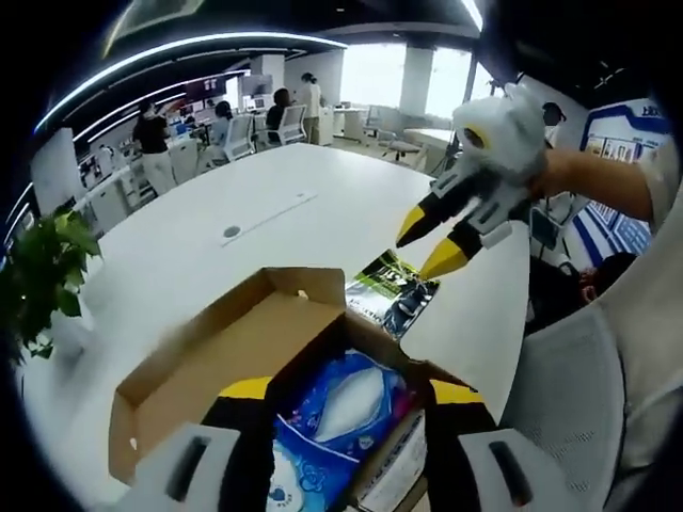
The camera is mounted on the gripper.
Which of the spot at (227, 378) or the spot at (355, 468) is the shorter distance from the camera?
spot at (355, 468)
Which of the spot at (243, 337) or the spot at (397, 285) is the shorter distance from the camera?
spot at (243, 337)
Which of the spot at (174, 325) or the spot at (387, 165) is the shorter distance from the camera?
spot at (174, 325)
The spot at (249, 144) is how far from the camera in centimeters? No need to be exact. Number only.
212
